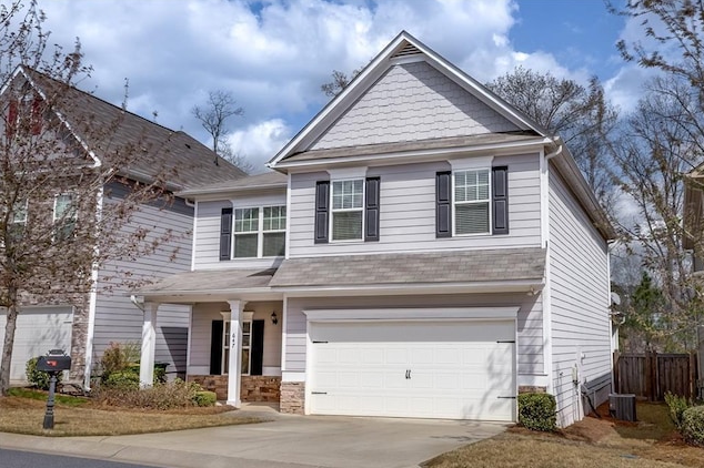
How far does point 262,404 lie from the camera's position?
59.6 feet

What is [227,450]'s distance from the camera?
34.8 ft

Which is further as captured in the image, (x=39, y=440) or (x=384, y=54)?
(x=384, y=54)

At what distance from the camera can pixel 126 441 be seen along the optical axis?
36.6ft

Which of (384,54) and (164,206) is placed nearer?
(384,54)

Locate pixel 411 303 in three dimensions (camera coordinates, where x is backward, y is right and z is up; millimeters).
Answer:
(-15537, 1294, -1512)

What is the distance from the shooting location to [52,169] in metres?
16.1

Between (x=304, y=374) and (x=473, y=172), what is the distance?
592cm

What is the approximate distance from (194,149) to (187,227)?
5055mm

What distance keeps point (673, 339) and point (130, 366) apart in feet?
44.4

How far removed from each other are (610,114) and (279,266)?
2087cm

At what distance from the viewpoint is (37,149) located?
15573mm

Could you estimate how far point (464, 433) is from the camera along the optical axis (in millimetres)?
13067

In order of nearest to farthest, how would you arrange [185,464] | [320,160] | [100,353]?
[185,464] < [320,160] < [100,353]

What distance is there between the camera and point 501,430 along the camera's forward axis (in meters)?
13.5

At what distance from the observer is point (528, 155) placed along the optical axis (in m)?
15.1

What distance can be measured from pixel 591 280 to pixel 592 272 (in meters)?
0.46

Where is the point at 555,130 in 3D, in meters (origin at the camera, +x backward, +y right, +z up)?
(-33.39, 9.54, 4.86)

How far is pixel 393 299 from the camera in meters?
15.7

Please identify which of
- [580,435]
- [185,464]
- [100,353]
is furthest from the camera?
[100,353]

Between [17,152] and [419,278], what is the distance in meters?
9.27

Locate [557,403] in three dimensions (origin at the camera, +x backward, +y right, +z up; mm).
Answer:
(-14767, 4266, -3507)
